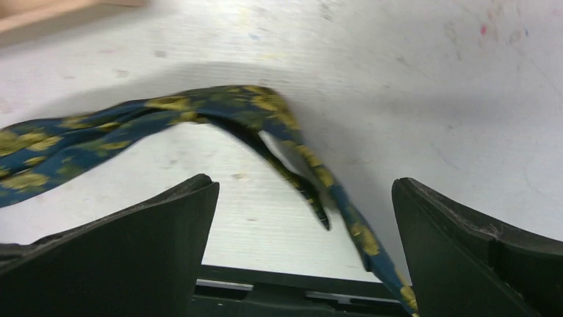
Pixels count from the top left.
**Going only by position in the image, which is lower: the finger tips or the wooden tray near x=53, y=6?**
the finger tips

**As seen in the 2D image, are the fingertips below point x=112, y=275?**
no

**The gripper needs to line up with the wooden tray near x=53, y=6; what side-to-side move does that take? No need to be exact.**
14 centimeters left

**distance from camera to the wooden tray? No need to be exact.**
18 centimeters

